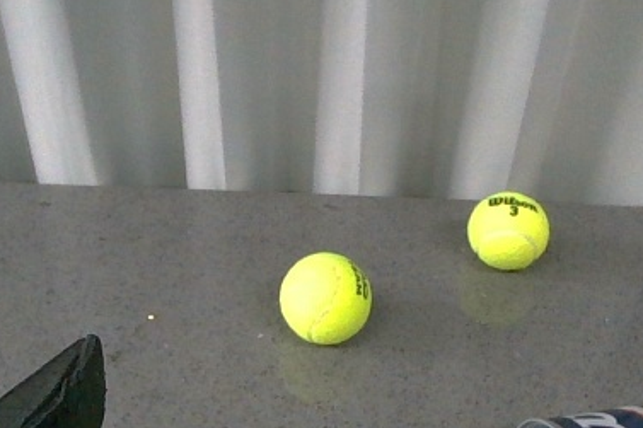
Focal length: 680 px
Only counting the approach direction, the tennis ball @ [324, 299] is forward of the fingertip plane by 30.8 cm.
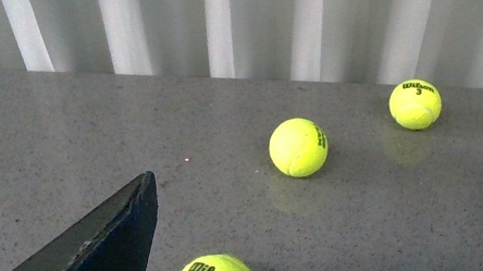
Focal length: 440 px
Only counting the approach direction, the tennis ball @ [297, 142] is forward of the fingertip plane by 31.1 cm.
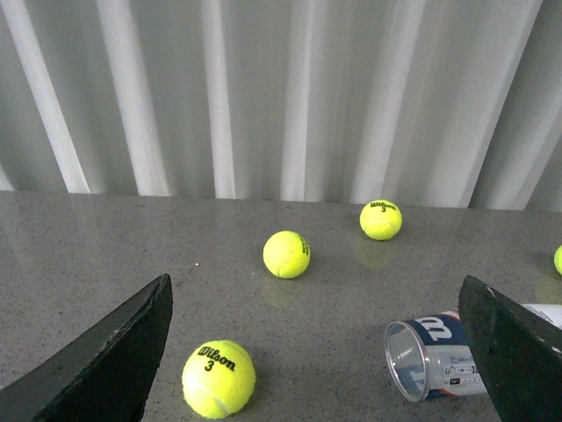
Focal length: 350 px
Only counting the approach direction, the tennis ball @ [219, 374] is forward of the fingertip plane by 12.1 cm.
